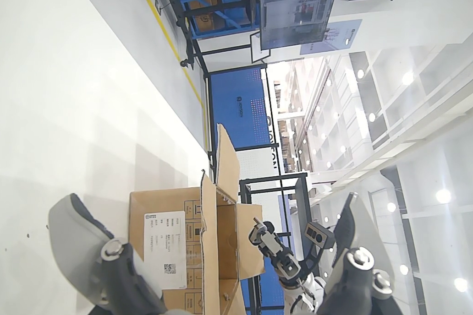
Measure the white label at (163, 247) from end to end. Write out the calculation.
Physical span: about 12.6 cm
Edges: (163, 212), (165, 289)
Span in the image = sqrt((165 - 163)^2 + (289 - 212)^2) = 77 px
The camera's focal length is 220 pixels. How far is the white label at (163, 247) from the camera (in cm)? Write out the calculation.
Depth = focal length * physical span / span in the image = 220 * 12.6 / 77 = 36.0 cm
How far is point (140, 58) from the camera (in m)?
1.686
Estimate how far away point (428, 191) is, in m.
4.121
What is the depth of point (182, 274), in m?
0.355
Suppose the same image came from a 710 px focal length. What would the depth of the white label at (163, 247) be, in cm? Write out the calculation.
Depth = focal length * physical span / span in the image = 710 * 12.6 / 77 = 116.2 cm
